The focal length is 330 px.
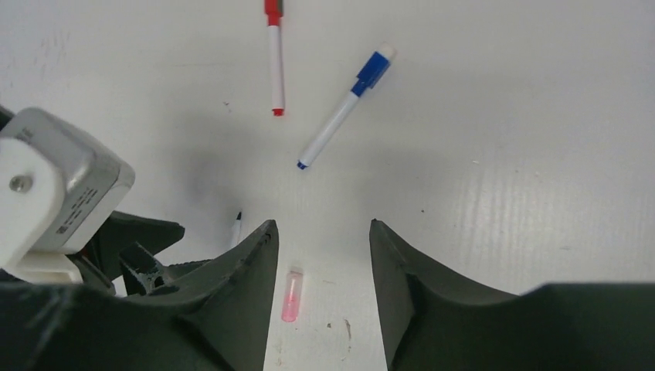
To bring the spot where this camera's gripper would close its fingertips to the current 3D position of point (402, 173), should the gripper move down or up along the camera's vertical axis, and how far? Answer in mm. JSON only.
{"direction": "up", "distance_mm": 29}

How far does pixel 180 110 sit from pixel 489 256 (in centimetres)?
29.3

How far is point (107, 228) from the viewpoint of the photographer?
206mm

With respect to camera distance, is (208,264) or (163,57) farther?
(163,57)

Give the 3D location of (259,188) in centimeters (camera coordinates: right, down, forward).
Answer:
(-6.0, 0.0, 29.2)

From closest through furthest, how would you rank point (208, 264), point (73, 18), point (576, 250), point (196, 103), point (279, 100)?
point (208, 264) < point (576, 250) < point (279, 100) < point (196, 103) < point (73, 18)

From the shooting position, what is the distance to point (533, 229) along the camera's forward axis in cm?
22.8

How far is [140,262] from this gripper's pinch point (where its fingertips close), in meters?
0.12

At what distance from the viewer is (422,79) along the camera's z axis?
246 mm

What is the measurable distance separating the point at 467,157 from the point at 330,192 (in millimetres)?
107

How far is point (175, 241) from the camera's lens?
0.27 meters

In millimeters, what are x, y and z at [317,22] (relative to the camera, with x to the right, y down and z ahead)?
(-9, -134, 269)

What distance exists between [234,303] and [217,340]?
1.2 centimetres

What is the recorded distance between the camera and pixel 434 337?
0.204 feet

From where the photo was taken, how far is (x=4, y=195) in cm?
11.2

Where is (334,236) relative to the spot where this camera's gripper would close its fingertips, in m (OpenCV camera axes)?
(0.007, 0.022, 0.123)

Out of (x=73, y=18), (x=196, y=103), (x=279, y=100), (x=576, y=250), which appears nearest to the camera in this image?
(x=576, y=250)

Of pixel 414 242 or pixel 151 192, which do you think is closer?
pixel 414 242

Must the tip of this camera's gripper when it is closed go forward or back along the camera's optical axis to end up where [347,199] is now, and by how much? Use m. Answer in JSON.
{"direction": "forward", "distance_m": 0.118}

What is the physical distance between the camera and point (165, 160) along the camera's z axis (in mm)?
322

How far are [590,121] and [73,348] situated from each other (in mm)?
275

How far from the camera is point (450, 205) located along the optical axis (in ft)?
0.80

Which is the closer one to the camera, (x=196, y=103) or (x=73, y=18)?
(x=196, y=103)

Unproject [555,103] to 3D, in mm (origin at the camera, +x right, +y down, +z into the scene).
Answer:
(152, -57, 221)

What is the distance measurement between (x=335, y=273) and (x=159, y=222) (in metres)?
0.14

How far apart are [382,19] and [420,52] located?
3.9cm

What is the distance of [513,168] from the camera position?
9.05 inches
